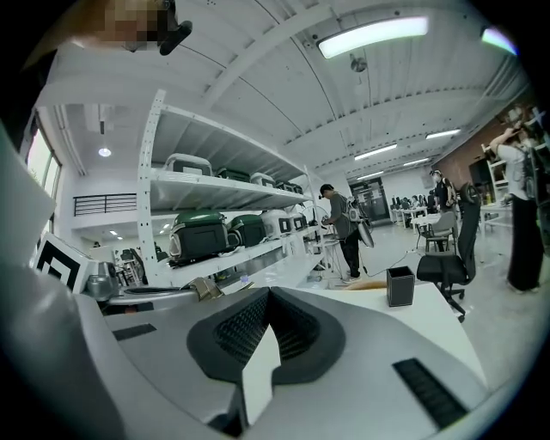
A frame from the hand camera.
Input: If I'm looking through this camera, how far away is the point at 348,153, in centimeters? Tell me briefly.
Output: From the viewpoint of this photo, the point at 348,153 is 322 centimetres away.
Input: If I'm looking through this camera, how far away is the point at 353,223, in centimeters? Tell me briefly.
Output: From the viewpoint of this photo, the point at 353,223 is 166 centimetres away.
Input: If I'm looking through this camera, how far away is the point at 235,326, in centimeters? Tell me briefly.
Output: From the viewpoint of this photo, the point at 235,326 is 6 centimetres away.
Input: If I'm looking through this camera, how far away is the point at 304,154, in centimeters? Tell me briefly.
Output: From the viewpoint of this photo, the point at 304,154 is 304 centimetres away.
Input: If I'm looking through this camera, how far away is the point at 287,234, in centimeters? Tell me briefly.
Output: From the viewpoint of this photo, the point at 287,234 is 123 centimetres away.
